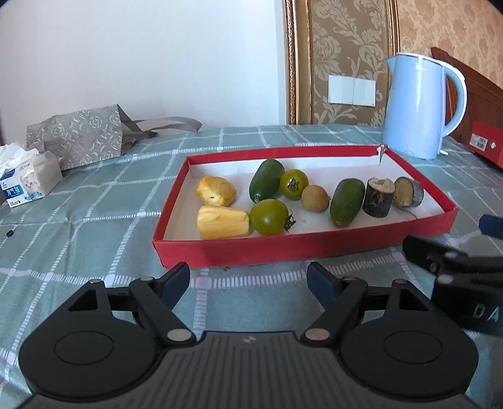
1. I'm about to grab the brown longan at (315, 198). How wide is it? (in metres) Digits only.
0.03
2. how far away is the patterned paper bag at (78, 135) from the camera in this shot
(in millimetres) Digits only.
410
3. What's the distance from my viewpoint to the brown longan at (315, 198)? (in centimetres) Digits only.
24
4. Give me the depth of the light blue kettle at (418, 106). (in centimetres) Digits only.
37
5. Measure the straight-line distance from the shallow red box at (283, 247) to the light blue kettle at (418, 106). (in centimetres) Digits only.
46
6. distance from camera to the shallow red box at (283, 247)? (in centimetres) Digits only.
18
